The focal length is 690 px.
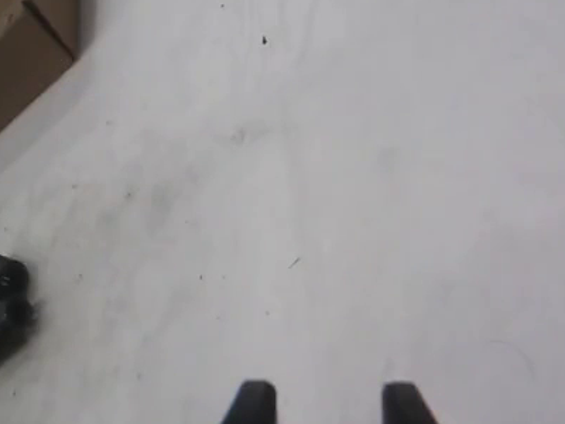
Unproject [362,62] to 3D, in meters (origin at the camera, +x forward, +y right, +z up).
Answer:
(0.253, 0.029, 0.054)

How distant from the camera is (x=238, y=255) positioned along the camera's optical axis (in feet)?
0.817

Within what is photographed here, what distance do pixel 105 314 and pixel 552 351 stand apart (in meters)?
0.178

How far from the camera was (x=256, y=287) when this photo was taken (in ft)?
0.774

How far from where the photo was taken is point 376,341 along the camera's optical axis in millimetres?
198

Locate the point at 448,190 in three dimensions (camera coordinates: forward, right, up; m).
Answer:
(0.206, 0.050, 0.007)

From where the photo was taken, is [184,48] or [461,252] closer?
[461,252]

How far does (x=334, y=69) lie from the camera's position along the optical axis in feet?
0.853

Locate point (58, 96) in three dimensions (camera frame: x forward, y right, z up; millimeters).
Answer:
(386, -118, 61)

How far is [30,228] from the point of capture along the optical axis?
1.139 feet

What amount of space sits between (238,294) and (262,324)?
18mm

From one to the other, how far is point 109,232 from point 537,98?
0.614ft

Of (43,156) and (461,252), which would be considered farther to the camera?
(43,156)

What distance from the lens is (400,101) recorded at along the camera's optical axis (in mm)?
234

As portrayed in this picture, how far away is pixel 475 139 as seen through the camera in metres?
0.209

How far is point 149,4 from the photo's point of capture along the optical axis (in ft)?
1.234

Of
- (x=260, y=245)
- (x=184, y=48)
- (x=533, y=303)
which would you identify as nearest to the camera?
(x=533, y=303)

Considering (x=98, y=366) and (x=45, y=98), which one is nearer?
(x=98, y=366)

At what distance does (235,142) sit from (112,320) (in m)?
0.084

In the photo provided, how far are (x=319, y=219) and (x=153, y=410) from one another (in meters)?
0.087

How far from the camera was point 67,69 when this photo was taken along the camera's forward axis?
40.6 centimetres

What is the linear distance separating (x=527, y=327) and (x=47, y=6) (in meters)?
0.321

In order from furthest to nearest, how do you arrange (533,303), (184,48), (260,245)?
(184,48), (260,245), (533,303)
